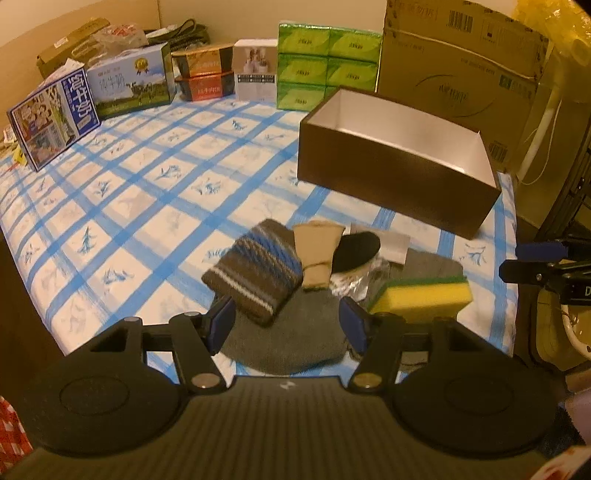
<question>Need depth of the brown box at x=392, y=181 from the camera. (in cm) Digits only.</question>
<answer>41.6</answer>
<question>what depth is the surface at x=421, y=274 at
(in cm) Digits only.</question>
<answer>35.5</answer>
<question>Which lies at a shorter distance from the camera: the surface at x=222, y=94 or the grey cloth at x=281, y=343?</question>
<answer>grey cloth at x=281, y=343</answer>
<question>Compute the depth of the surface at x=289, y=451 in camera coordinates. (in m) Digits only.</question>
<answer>0.039</answer>
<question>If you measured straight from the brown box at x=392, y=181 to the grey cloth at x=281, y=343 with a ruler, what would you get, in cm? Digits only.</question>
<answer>30.0</answer>
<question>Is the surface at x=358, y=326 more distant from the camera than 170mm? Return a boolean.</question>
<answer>false</answer>
